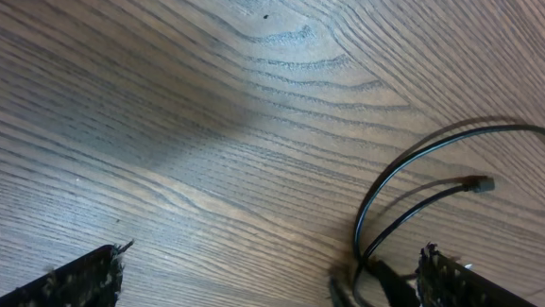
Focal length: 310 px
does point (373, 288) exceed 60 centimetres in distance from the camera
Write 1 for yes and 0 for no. 0
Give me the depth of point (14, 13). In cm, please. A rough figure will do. The camera is 14 centimetres from point (14, 13).
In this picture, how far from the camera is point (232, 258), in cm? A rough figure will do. Approximately 23 centimetres.
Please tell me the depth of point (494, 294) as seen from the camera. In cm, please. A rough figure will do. Maybe 7 centimetres.
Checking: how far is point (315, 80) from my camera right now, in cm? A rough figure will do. Its depth is about 19 centimetres.
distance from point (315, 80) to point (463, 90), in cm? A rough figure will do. I get 12 centimetres.
